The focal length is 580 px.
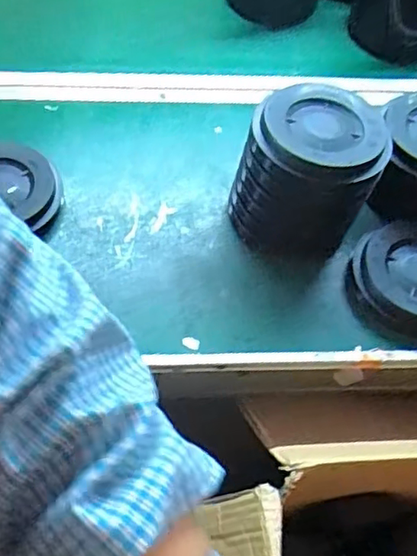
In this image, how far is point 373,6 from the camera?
782mm

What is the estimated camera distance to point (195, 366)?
1.718 feet

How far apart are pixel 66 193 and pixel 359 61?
470 mm

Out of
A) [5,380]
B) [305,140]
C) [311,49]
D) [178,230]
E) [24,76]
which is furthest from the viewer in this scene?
[311,49]

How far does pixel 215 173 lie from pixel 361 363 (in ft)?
0.834

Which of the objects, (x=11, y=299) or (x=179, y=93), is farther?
(x=179, y=93)

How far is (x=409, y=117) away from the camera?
61.6cm

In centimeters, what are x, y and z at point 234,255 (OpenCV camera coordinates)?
(2.5, -2.3, 59.3)

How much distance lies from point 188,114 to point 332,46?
0.267 m

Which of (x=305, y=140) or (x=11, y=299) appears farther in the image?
(x=305, y=140)

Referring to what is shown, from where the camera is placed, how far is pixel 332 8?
0.819 m

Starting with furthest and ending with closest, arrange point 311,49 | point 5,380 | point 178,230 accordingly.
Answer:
point 311,49 → point 178,230 → point 5,380

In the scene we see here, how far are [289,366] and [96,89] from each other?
1.296 ft

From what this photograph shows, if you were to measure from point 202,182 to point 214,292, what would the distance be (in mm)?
138

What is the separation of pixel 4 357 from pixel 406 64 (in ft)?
2.508

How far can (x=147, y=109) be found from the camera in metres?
0.683

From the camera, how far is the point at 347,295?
0.590 m

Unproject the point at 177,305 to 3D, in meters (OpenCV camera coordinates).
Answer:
(-0.030, 0.026, 0.551)

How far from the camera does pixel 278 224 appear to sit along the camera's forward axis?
0.560 metres

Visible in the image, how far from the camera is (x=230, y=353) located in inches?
20.79

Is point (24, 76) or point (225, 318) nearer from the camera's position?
point (225, 318)

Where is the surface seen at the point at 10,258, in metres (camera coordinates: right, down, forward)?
(-0.084, -0.008, 0.239)

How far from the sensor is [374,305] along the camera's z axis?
589mm
